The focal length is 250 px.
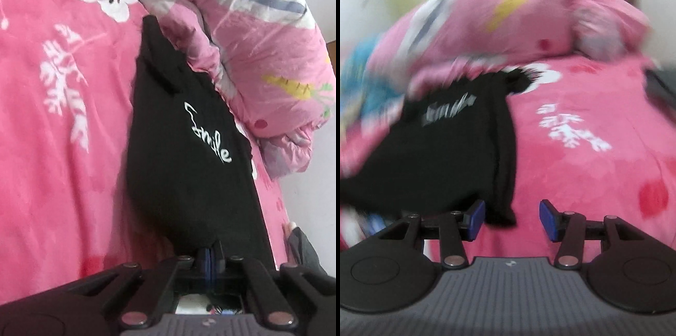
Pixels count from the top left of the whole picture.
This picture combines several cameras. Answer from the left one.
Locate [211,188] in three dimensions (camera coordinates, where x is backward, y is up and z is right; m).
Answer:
(-0.391, -0.032, 0.070)

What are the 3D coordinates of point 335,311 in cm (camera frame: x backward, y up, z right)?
(-4.9, -4.0, 4.5)

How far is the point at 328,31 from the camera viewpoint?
223.5 centimetres

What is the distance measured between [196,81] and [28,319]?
0.57 meters

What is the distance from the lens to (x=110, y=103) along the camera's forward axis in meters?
0.27

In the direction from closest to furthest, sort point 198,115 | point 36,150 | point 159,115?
point 36,150, point 159,115, point 198,115

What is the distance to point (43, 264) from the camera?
0.440 ft

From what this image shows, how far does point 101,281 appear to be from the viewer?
0.08m

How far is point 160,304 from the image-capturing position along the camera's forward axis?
0.07 m

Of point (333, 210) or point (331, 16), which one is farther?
point (331, 16)

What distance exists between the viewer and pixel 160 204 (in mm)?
263

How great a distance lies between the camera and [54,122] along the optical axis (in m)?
0.19

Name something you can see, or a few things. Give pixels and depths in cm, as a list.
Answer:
- bunched pink quilt (259, 54): 62.9 cm
- pink bed cover (13, 133): 15.3 cm

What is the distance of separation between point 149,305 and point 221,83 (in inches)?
29.30

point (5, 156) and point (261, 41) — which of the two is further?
point (261, 41)

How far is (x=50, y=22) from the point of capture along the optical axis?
0.23m

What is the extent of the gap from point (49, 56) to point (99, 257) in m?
0.19

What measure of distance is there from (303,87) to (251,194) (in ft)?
1.39
